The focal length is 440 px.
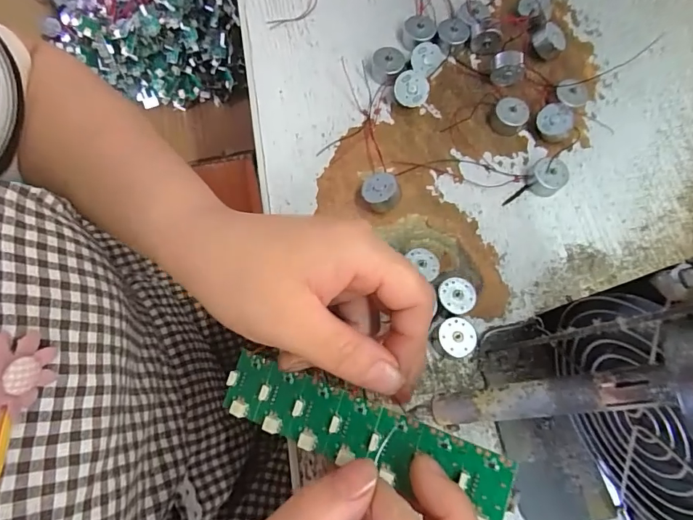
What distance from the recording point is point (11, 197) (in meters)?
0.200

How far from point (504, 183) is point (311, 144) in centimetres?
13.6

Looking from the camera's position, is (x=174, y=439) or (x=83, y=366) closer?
(x=83, y=366)

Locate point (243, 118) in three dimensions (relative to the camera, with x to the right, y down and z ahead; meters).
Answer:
(-0.129, -0.179, 0.544)

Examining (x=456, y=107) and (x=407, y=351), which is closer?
(x=407, y=351)

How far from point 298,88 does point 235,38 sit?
23.8 cm

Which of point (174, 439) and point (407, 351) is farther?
point (174, 439)

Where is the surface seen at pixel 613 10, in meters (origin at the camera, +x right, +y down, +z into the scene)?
(0.218, -0.204, 0.351)

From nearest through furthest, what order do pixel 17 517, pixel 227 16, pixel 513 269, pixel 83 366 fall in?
pixel 17 517 → pixel 83 366 → pixel 513 269 → pixel 227 16

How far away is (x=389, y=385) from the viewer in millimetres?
189

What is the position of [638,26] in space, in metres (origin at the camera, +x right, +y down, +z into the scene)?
(0.236, -0.189, 0.348)

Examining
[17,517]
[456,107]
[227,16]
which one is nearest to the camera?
[17,517]

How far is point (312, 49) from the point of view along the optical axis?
32.8 centimetres

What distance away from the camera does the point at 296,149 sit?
30.1cm

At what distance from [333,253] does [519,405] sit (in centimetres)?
8.8

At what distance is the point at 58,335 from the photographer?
0.200 meters

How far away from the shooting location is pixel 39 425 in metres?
0.190

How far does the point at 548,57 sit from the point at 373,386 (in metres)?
0.291

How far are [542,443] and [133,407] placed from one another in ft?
0.769

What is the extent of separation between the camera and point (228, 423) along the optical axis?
1.282ft

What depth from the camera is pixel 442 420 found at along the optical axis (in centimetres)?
17.3

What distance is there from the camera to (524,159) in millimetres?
306

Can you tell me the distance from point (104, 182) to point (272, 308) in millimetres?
118
